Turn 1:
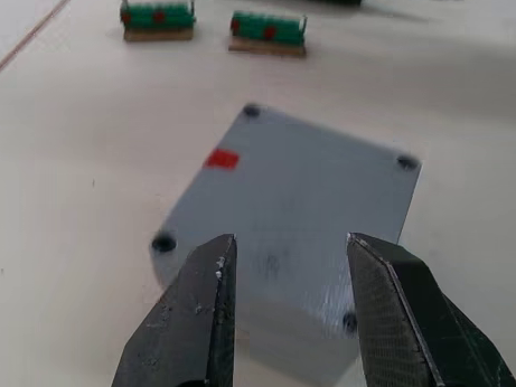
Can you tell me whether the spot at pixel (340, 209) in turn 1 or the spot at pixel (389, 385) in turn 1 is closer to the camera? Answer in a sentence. Between the spot at pixel (340, 209) in turn 1 and the spot at pixel (389, 385) in turn 1, the lens is nearest to the spot at pixel (389, 385) in turn 1.
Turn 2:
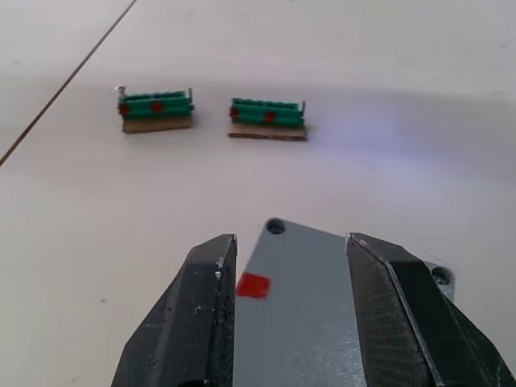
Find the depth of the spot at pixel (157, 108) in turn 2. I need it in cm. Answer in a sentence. In camera coordinates, the spot at pixel (157, 108) in turn 2 has a depth of 28 cm.
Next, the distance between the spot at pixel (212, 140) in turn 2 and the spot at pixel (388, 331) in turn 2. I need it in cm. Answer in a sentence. The segment joining the spot at pixel (212, 140) in turn 2 and the spot at pixel (388, 331) in turn 2 has a length of 23 cm.
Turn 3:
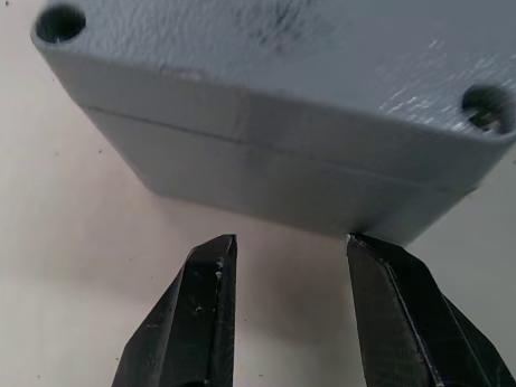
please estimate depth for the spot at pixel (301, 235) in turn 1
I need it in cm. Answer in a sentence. Along the camera's viewing axis, the spot at pixel (301, 235) in turn 1 is 14 cm out.
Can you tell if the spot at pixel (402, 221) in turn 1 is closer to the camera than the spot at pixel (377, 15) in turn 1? yes
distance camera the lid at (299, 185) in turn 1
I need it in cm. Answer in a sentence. The range from the camera to the lid at (299, 185) in turn 1 is 15 cm.
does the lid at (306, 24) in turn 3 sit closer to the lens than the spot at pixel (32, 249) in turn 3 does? yes
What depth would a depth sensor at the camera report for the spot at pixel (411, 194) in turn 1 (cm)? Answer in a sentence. The distance between the lens and the spot at pixel (411, 194) in turn 1 is 15 cm.
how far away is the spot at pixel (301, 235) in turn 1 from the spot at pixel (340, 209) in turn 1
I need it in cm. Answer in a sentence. The actual distance between the spot at pixel (340, 209) in turn 1 and the spot at pixel (301, 235) in turn 1 is close to 2 cm.
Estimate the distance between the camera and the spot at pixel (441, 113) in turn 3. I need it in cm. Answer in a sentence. The spot at pixel (441, 113) in turn 3 lies at roughly 6 cm from the camera.
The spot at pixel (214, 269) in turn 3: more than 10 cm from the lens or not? no
